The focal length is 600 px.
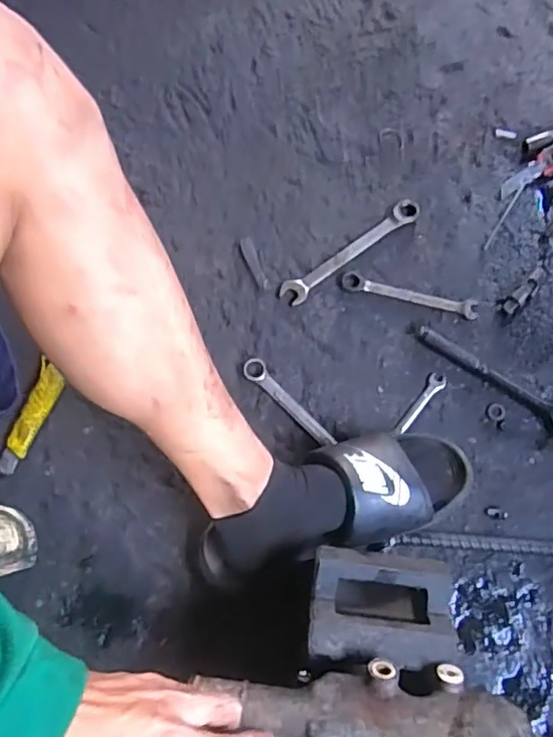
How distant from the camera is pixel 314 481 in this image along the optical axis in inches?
22.82

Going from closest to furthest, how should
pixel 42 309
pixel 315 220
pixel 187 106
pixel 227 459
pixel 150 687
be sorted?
pixel 150 687, pixel 42 309, pixel 227 459, pixel 315 220, pixel 187 106

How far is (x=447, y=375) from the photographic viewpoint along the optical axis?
728 mm

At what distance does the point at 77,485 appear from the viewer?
0.691 m

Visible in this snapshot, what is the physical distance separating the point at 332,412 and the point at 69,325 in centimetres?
36.6

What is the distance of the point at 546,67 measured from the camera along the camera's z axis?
907 millimetres

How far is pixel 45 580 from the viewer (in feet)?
2.100

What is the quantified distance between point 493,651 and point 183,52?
0.991 meters

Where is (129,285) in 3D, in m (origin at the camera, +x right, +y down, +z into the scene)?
(-0.106, -0.058, 0.443)

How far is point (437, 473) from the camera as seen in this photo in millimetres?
620

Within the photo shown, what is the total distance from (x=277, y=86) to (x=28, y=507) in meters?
0.731

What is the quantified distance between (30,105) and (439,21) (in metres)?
0.796

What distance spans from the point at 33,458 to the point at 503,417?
21.94 inches

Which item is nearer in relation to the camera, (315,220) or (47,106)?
(47,106)

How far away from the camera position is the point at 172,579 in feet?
2.111

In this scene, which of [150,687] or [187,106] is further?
[187,106]

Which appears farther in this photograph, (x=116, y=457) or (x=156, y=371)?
(x=116, y=457)

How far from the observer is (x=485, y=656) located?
600 millimetres

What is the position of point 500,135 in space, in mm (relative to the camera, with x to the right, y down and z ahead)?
(314, -322, 864)

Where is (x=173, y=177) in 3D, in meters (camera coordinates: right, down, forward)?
(-0.162, -0.297, 0.986)

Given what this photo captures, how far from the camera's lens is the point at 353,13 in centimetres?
95.4

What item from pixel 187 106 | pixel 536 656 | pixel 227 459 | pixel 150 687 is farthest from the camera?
pixel 187 106

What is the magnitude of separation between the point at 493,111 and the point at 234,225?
404 mm
